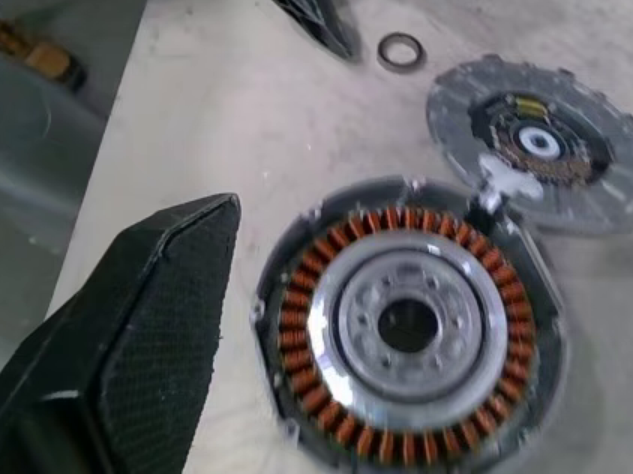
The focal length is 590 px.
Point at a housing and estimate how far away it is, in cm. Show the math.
Location: (407, 326)
Edges: (265, 375), (553, 291)
Span in pixels = √((553 - 265)² + (375 - 291)²) = 300 px
Real span ≈ 9.0 cm
Depth = focal length · real span / span in pixels = 590 · 9.0 / 300 = 17.7 cm
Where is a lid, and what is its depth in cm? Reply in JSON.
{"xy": [542, 144], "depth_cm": 23.0}
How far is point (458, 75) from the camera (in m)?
0.245
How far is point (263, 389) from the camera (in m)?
0.191
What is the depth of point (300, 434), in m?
0.161
